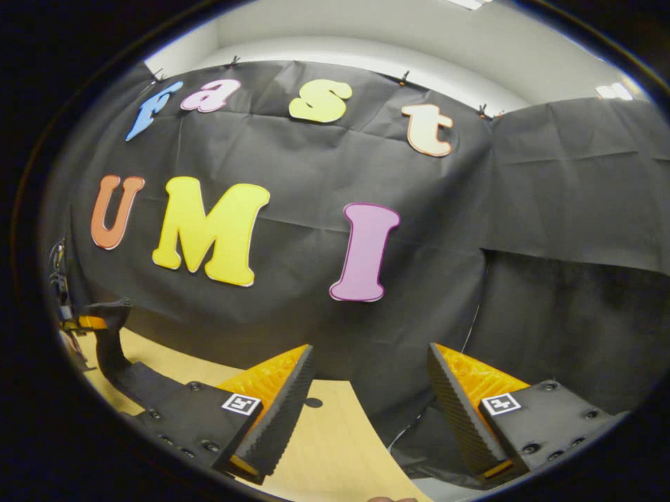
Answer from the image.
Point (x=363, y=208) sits 63.2 cm from the camera.
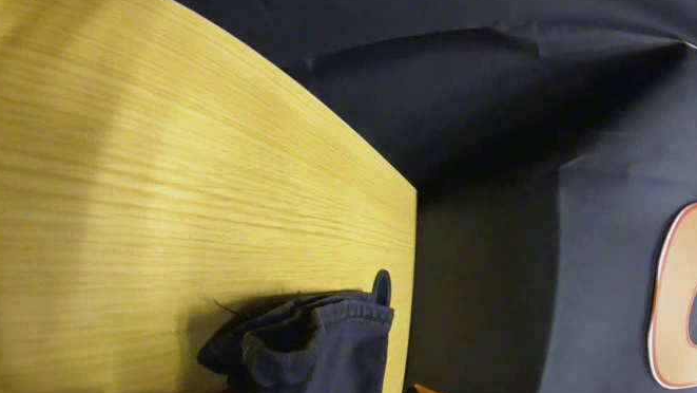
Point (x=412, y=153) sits 46.9 cm from the camera.
